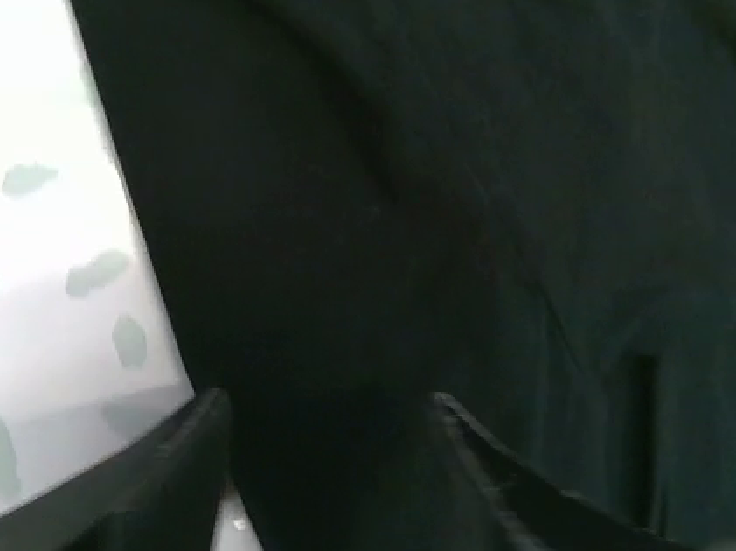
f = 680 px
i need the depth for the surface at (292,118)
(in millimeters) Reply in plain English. The estimated depth of the surface at (292,118) from the camera is 159 mm.
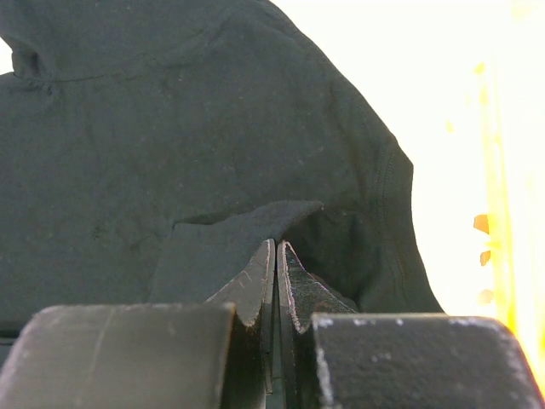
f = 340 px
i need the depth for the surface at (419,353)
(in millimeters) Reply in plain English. The estimated depth of the surface at (419,353) from the camera is 31 mm.
